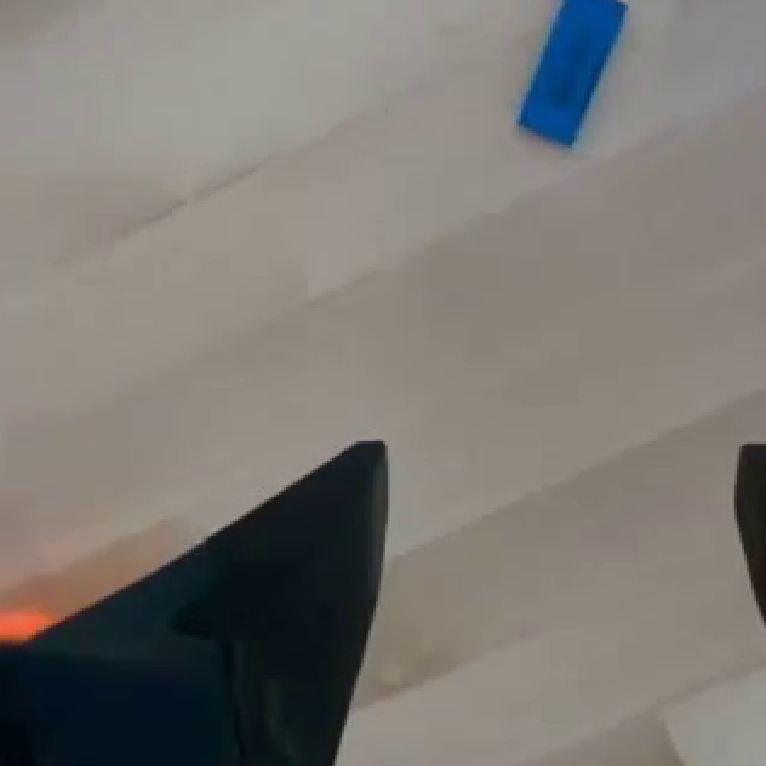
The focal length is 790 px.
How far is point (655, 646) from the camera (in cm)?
29.0
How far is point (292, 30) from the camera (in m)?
0.26
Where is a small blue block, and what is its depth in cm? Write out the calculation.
Pixel: (590, 15)
Opposite edges: (544, 53), (600, 76)
Apparent size = √((600 - 544)² + (76 - 53)²) = 61 px
Real size ≈ 2.0 cm
Depth = focal length × real size / apparent size = 790 × 2.0 / 61 = 25.9 cm
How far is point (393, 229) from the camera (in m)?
0.27
